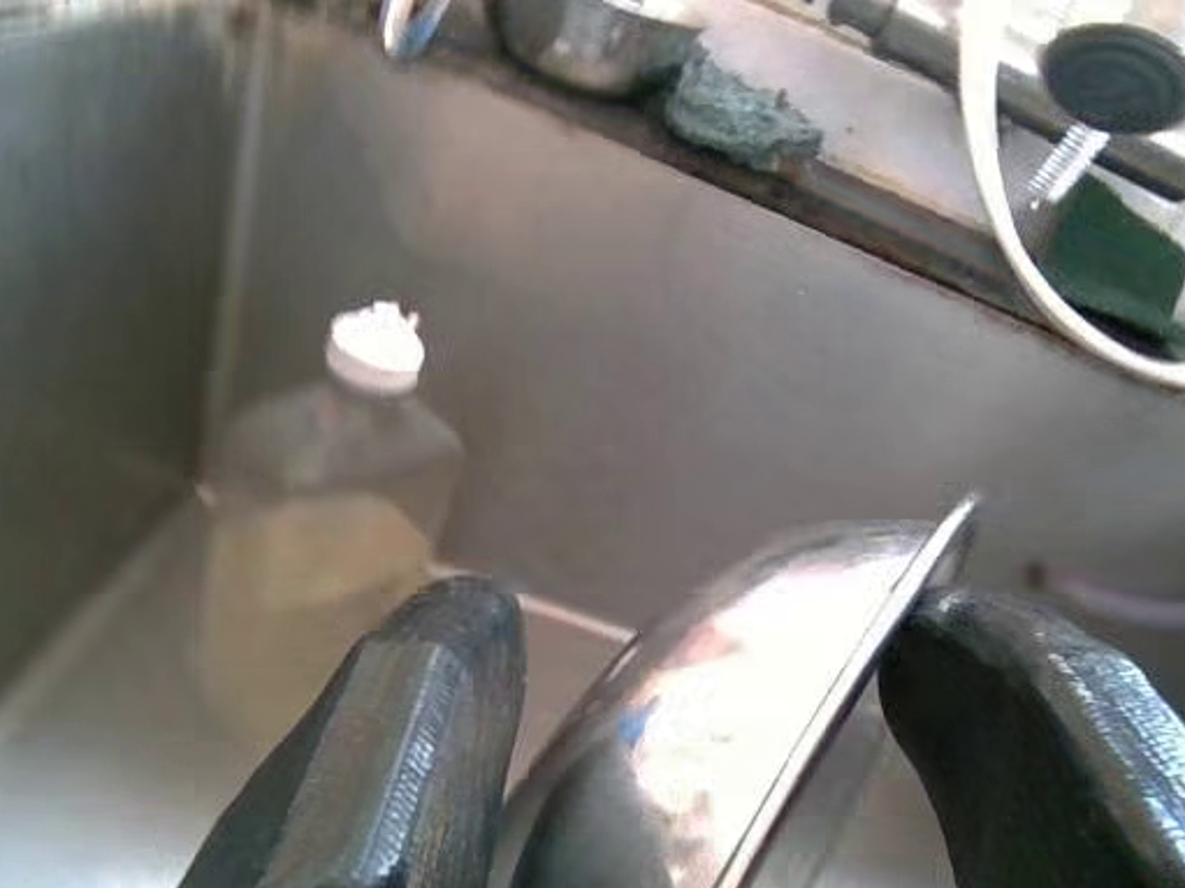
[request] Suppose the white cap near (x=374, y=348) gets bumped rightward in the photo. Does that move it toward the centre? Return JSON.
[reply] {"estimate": "yes"}
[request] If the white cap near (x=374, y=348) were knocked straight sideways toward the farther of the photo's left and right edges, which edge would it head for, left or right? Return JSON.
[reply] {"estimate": "right"}
